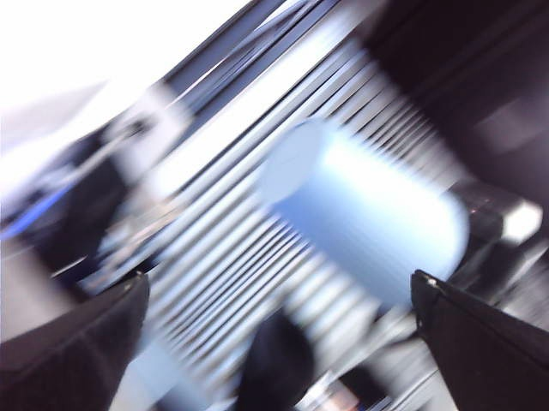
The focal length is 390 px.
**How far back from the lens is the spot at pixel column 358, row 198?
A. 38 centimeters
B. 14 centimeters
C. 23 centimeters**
C.

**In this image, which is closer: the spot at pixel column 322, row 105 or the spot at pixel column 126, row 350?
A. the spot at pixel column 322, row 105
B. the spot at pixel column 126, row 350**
B.

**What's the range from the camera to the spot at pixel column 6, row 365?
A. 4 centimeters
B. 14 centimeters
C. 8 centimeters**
C.

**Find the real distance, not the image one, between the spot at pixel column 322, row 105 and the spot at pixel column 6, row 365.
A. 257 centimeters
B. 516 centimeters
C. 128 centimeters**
A.

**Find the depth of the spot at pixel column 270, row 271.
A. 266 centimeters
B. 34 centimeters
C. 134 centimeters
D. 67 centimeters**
A.

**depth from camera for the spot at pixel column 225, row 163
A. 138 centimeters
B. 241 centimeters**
B.

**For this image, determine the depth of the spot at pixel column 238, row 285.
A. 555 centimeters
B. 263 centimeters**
B.

